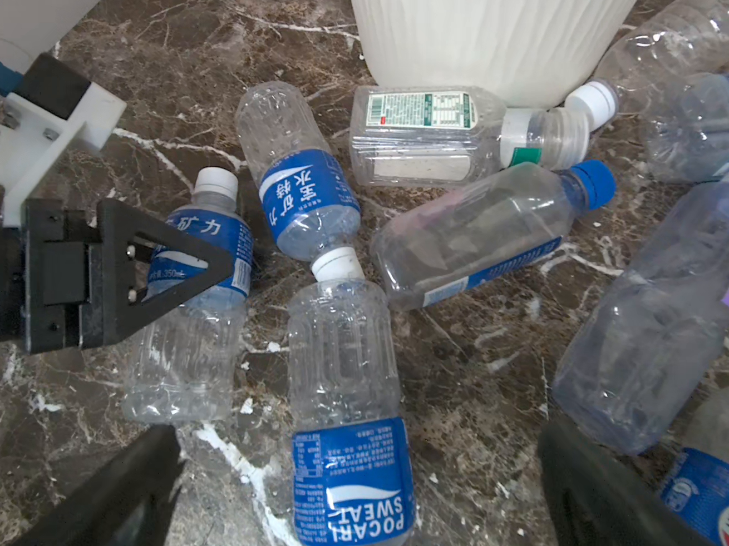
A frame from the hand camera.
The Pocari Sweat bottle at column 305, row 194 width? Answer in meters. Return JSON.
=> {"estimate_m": 0.053}
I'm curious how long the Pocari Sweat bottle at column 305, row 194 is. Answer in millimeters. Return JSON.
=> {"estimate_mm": 133}
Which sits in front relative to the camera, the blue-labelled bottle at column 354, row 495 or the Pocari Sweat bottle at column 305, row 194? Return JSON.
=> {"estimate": "blue-labelled bottle"}
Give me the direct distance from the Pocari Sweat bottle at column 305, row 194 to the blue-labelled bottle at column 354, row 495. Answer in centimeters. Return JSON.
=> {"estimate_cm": 15.6}
